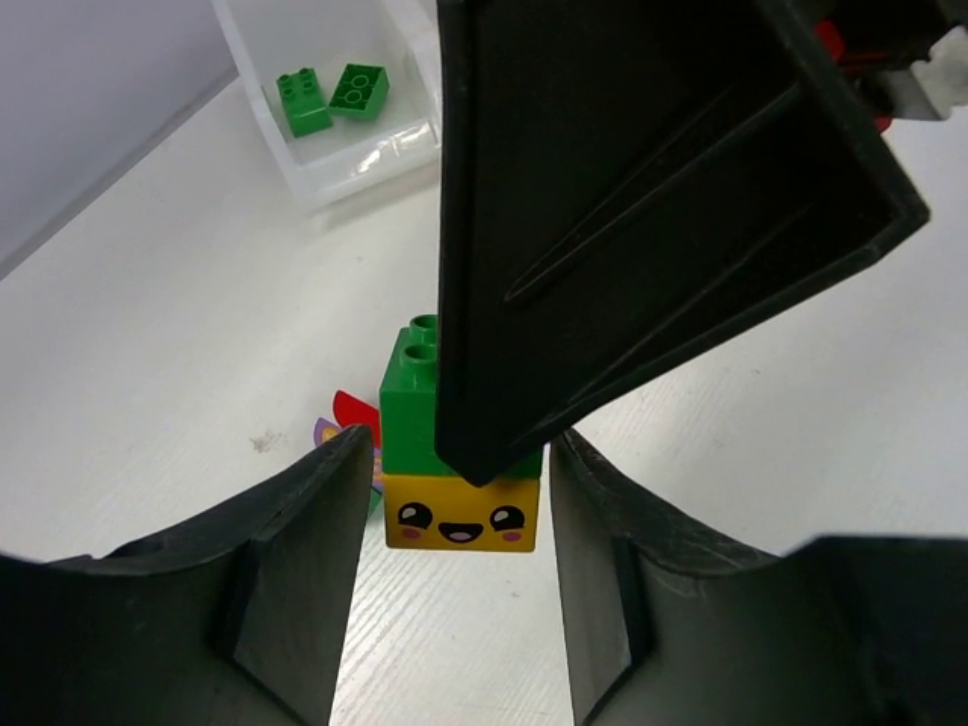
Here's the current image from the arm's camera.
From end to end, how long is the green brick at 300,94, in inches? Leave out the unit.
2
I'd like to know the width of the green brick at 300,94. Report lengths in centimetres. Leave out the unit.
3
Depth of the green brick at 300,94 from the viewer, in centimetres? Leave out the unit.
45
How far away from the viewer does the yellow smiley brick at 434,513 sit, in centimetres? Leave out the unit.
12
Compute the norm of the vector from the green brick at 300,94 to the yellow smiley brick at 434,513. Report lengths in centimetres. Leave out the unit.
43
